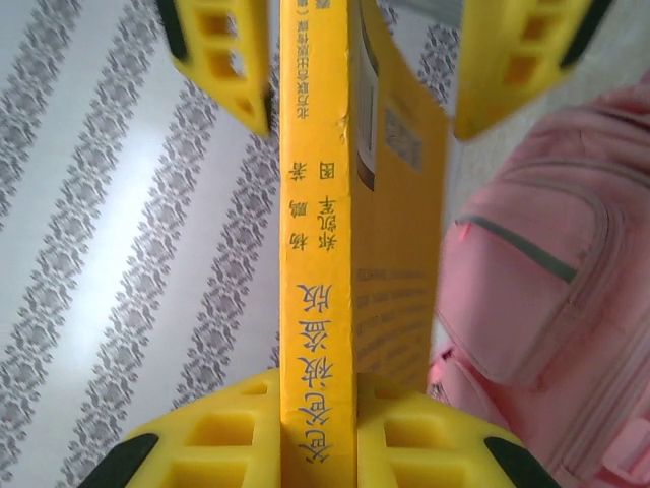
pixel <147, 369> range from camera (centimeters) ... 64.4
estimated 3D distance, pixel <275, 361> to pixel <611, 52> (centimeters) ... 60.6
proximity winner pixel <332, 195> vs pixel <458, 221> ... pixel <332, 195>
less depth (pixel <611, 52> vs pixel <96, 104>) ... pixel <611, 52>
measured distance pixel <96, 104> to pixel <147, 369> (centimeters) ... 45.0
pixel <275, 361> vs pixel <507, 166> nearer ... pixel <507, 166>
